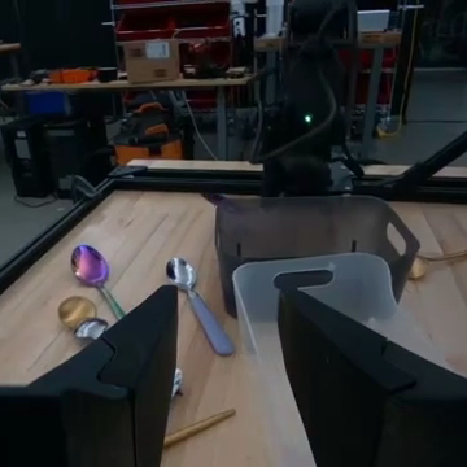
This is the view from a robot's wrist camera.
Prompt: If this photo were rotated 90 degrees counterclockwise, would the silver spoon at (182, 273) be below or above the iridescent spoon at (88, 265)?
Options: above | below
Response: above

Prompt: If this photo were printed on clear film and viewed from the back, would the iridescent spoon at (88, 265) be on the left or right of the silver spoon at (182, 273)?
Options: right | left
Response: right

